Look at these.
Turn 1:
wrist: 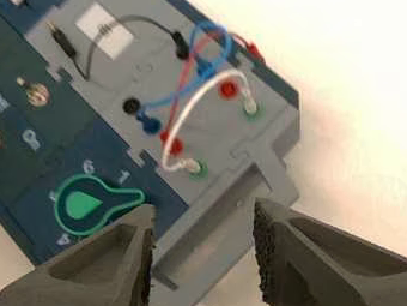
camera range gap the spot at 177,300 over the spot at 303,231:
23.8 centimetres
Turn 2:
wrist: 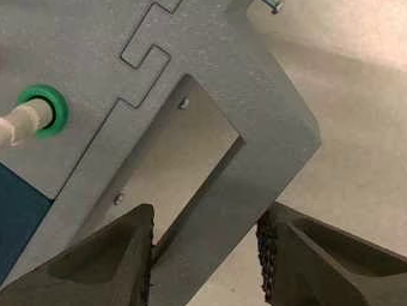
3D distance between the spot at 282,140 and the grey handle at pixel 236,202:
1.9 centimetres
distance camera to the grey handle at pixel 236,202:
12.6 centimetres
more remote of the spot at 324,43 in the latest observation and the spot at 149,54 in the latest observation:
the spot at 324,43 in the latest observation
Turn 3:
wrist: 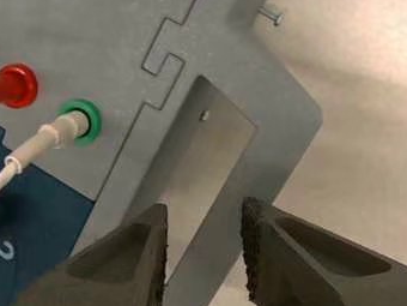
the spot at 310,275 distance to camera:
9.1 centimetres
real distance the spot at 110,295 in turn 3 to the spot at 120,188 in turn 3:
7.4 centimetres
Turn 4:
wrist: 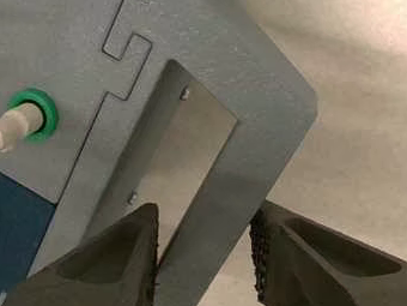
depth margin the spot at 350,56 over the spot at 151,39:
7.4 centimetres
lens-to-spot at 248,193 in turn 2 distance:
12.4 centimetres
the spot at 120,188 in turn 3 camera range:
15.3 centimetres
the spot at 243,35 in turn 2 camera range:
12.1 centimetres
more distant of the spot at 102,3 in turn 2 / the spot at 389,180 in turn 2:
the spot at 389,180 in turn 2
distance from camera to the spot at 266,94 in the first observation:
36.7 centimetres
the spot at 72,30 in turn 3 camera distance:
14.4 centimetres
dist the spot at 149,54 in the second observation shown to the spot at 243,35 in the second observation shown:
2.4 centimetres
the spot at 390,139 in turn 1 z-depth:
42.2 centimetres
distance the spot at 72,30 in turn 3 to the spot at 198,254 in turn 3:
7.5 centimetres
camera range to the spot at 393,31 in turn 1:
44.2 centimetres
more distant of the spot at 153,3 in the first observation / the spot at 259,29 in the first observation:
the spot at 259,29 in the first observation
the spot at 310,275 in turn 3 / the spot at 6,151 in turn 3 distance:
10.8 centimetres
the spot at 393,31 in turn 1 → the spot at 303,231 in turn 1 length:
37.7 centimetres
